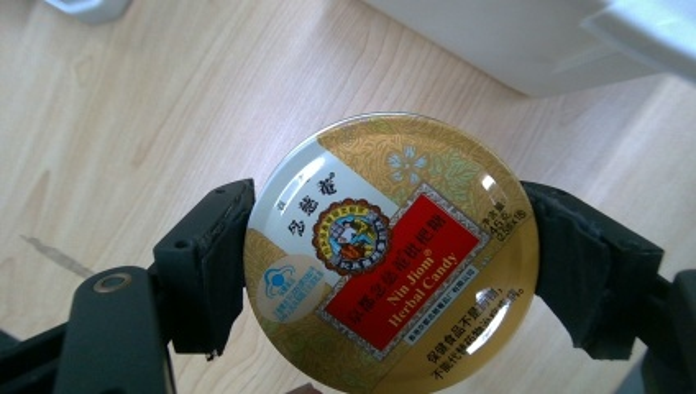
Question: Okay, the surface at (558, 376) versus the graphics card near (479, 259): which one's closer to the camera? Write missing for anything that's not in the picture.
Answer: missing

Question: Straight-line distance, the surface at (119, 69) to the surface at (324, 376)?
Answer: About 24.0 cm

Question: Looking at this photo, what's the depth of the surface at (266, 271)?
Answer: About 8.4 cm

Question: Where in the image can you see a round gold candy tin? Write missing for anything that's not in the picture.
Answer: (391, 253)

